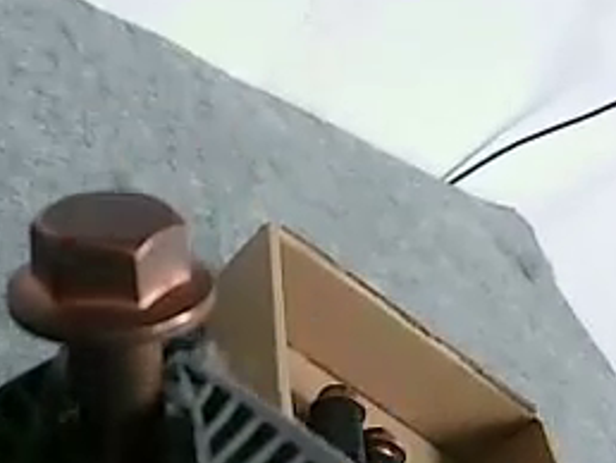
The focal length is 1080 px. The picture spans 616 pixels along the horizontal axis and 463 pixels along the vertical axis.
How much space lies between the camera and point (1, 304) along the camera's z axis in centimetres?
32.3

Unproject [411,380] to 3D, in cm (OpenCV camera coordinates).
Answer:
(4.2, 6.1, 45.2)

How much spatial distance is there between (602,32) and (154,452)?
0.685 metres

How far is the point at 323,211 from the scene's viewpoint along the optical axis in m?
0.580

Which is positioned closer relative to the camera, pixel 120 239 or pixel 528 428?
pixel 120 239

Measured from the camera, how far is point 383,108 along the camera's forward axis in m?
0.713

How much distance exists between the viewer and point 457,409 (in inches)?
18.21

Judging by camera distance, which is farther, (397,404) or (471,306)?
(471,306)

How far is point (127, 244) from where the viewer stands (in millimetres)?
105

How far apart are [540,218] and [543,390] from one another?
0.907ft

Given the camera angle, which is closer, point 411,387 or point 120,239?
point 120,239

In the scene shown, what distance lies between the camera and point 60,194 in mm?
397

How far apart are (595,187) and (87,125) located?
538mm

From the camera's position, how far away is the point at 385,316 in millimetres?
434

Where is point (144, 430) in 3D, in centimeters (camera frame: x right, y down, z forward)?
(-1.8, 2.2, 11.8)

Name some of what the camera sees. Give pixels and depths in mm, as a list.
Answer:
- copper bolt (111, 275): 108 mm

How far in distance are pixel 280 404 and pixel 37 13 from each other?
0.257 meters

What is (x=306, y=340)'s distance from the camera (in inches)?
17.11
